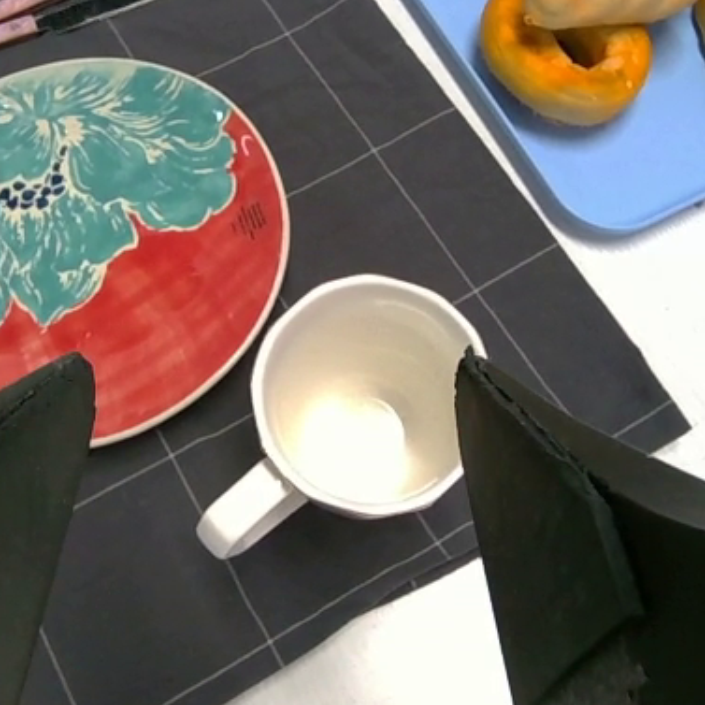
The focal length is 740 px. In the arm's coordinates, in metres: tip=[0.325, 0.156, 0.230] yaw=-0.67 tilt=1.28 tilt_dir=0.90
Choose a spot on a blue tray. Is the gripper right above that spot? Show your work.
Blue tray: pixel (623, 176)
Spot straight below the gripper: (292, 459)
Offset right in the image ≈ 0.175 m
Offset up in the image ≈ 0.169 m
Image right, in the arm's axes = (cos(yaw), sin(yaw)) = (cos(-0.67), sin(-0.67)) = (0.784, -0.621)
Image up, in the arm's axes = (-sin(yaw), cos(yaw)) = (0.621, 0.784)
Move = offset right · image right + offset up · image up = 0.175 · (0.784, -0.621) + 0.169 · (0.621, 0.784) = (0.242, 0.024) m
New position = tip + move = (0.325, 0.156) + (0.242, 0.024) = (0.567, 0.180) m
Length of the move = √(0.242² + 0.024²) = 0.243 m
Lined up (within 0.02 m)? 0.243 ≥ 0.02, so no
